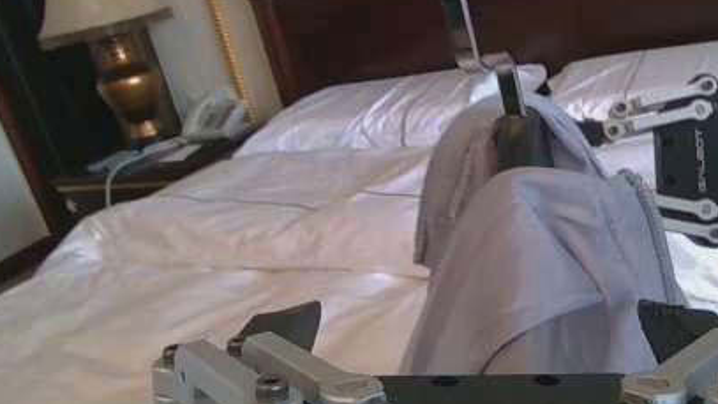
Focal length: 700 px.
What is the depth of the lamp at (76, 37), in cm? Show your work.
True size ≈ 35.8 cm
Endpoints: (39, 37), (145, 39)
Size in the image = √((145 − 39)² + (39 − 37)²) = 106 px
Depth = focal length × true size / size in the image = 700 × 35.8 / 106 = 236.4 cm
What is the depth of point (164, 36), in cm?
264.7
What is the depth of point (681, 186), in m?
0.38
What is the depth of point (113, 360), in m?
1.04
